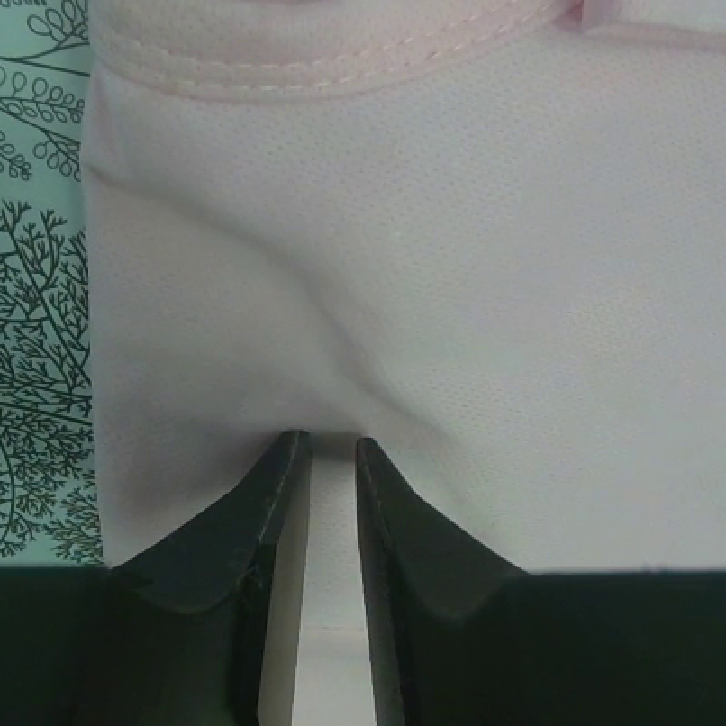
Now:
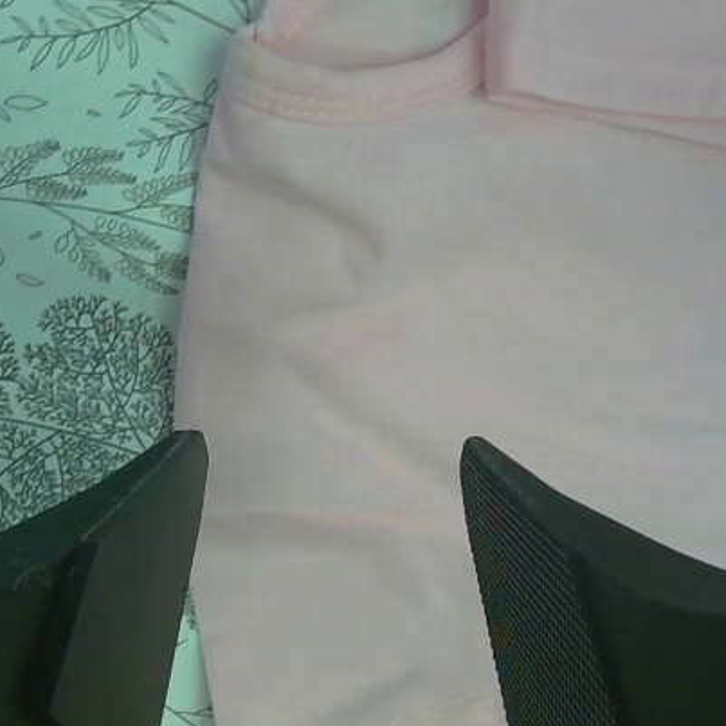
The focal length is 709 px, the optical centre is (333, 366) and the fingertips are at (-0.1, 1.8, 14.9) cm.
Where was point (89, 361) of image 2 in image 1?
[18, 303]
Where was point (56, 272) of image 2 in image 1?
out of view
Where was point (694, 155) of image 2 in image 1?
out of view
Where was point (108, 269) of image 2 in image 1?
[25, 157]
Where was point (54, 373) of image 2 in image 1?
out of view
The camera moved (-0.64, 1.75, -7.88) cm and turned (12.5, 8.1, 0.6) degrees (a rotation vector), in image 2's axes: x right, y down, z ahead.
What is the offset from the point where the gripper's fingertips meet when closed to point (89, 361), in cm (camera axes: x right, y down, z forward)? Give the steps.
Match in image 1: (18, 303)
Lens distortion: small
With the camera's turn undone = (18, 303) rotated by (-12.5, -8.1, -0.6) degrees = (-113, 464)
Parallax in x = -113 − 89 = -202 px
Pixels from centre = -113 − 333 = -446 px
Depth = (focal length × move right − pixels from centre × move ahead) ÷ parallax = (709 × (-0.64) − (-446) × (-7.88)) ÷ (-202) = (-453.76 − 3514.48) ÷ (-202) = -3968.24 ÷ (-202) = 19.6 cm
Right of the camera = (x − centre x) × depth ÷ focal length = (89 − 333) × 19.6 ÷ 709 = -6.7 cm
Down from the camera = (y − centre y) × depth ÷ focal length = (361 − 366) × 19.6 ÷ 709 = -0.1 cm
Offset = (right, down, depth) − fingertips = (-6.7, -0.1, 19.6) − (-0.1, 1.8, 14.9) = (-6.6, -1.9, 4.7) cm
Between the fingers? no
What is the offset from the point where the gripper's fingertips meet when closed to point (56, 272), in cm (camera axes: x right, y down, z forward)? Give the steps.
Match in image 1: out of view, so can't triangulate
Estimated depth ≈ 18.7 cm
Right of the camera = (x − centre x) × depth ÷ focal length = (56 − 333) × 18.7 ÷ 709 = -7.3 cm
Down from the camera = (y − centre y) × depth ÷ focal length = (272 − 366) × 18.7 ÷ 709 = -2.5 cm
Offset = (right, down, depth) − fingertips = (-7.3, -2.5, 18.7) − (-0.1, 1.8, 14.9) = (-7.2, -4.3, 3.8) cm
Between the fingers? no
